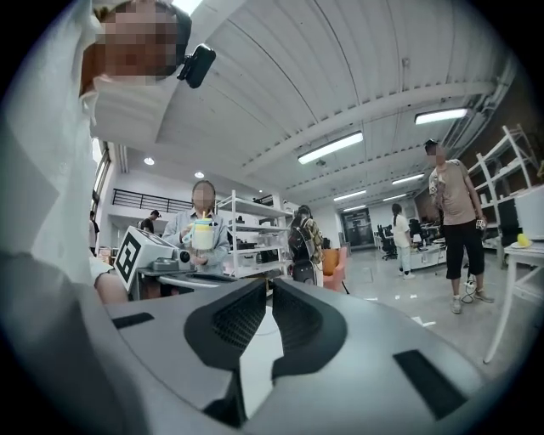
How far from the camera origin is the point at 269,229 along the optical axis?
9.457 feet

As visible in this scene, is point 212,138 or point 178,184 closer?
point 212,138

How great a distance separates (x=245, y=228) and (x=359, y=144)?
121.75 inches

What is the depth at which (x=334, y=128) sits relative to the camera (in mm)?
1722

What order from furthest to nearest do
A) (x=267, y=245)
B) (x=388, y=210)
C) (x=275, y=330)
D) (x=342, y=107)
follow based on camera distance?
(x=388, y=210) → (x=267, y=245) → (x=342, y=107) → (x=275, y=330)

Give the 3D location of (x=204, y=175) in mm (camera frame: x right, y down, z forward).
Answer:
(-3895, -2396, 6905)

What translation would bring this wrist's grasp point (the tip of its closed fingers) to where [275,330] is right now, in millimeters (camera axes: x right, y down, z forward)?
(25, 357, 267)

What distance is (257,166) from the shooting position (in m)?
2.721

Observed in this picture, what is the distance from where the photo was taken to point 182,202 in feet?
22.797

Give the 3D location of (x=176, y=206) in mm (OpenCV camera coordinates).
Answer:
(-5639, -555, 6696)

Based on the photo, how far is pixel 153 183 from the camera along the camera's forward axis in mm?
5687

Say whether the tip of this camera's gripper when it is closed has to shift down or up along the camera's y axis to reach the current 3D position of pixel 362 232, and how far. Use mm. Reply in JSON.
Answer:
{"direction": "down", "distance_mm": 670}

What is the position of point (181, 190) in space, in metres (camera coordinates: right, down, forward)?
(-5.533, -1.579, 6.989)

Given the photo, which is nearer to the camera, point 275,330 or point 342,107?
point 275,330

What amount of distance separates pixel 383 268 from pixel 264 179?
4.256 m

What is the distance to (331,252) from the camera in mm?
2250

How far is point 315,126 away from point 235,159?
1.803 metres

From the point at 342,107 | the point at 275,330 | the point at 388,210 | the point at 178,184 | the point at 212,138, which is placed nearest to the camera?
the point at 275,330

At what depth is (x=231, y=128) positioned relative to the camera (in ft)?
6.198

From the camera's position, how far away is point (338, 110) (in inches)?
61.94

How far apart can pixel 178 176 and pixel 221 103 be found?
7139 millimetres

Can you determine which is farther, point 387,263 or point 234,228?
point 387,263

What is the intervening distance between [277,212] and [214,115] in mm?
2412

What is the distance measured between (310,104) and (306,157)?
915mm

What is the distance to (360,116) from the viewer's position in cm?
143.4

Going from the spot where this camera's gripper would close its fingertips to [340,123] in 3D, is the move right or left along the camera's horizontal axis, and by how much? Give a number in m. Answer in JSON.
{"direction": "right", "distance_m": 1.110}

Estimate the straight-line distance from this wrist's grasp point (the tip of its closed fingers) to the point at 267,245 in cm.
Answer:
270.7
